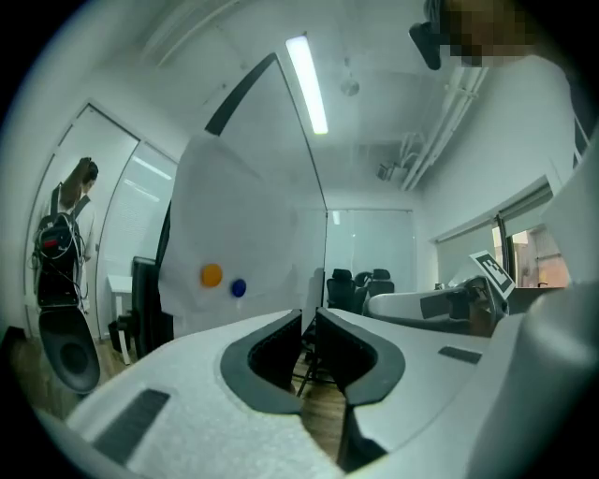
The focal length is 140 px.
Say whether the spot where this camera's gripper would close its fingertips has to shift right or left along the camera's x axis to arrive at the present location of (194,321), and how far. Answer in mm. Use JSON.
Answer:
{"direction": "left", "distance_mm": 141}

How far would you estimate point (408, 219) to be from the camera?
7.703 ft

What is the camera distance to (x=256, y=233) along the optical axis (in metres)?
0.254

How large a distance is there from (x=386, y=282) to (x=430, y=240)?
119.3cm

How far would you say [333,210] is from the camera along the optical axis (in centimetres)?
280.4

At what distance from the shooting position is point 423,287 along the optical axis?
6.624 ft

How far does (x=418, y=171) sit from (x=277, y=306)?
297.7cm

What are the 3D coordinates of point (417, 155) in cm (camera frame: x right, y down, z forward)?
(184.3, -134.2, 171.0)

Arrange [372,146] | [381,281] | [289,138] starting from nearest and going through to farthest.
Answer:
[289,138] < [381,281] < [372,146]

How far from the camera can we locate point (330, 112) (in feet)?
6.302

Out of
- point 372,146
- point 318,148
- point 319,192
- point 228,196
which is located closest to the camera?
point 228,196

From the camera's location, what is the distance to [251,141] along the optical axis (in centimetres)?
22.3

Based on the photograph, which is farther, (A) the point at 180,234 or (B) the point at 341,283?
(B) the point at 341,283

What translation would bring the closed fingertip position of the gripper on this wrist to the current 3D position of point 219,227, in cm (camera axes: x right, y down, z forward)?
(-11.9, -6.8, 6.2)

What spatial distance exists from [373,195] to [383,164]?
669 millimetres

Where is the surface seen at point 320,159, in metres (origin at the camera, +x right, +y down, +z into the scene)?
(0.394, -1.809, 2.956)

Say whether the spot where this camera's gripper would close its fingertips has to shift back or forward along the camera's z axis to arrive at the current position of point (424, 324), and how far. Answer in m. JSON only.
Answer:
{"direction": "back", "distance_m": 0.021}

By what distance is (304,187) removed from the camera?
57.8 cm

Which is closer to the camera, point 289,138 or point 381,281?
point 289,138

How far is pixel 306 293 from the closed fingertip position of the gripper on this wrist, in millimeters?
589

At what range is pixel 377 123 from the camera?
1898 millimetres

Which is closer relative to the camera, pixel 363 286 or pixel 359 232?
pixel 363 286

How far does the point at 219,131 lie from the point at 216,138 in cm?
3.2

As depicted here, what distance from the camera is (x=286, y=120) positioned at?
36.0 centimetres

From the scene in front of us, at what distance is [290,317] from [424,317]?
11.5 centimetres

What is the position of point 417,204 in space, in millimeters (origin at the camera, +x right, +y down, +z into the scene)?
(2292, -694, 2341)

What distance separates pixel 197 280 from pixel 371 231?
9.032ft
